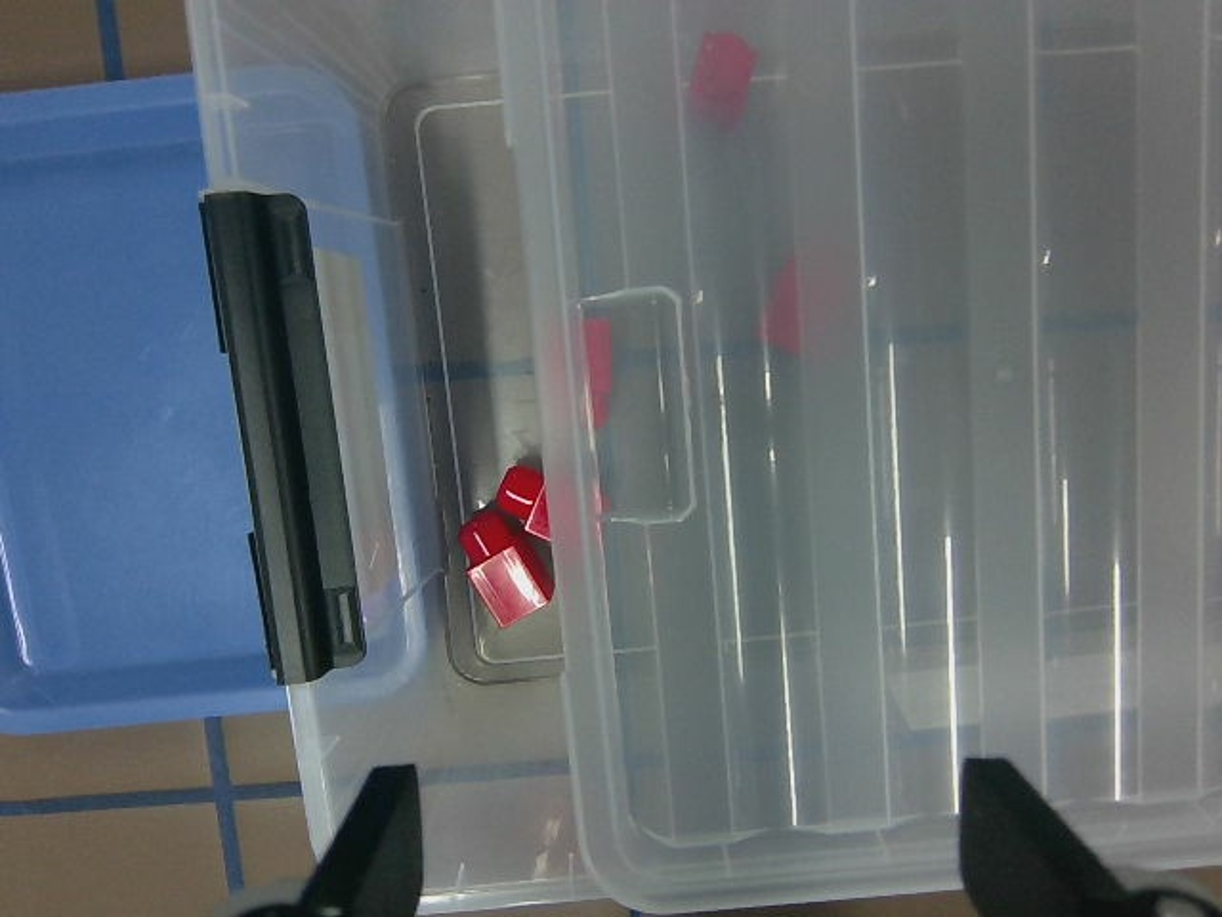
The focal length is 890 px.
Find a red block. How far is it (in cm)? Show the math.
Pixel: (506, 572)
Edge pixels: (471, 518), (532, 611)
Apparent size = sqrt((532 - 471)**2 + (611 - 518)**2) = 111 px
Actual size ~ 5.9 cm
Distance = focal length * actual size / apparent size = 890 * 5.9 / 111 = 47.3 cm
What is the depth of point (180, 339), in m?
0.48
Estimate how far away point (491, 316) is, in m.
0.48
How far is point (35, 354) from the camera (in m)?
0.48
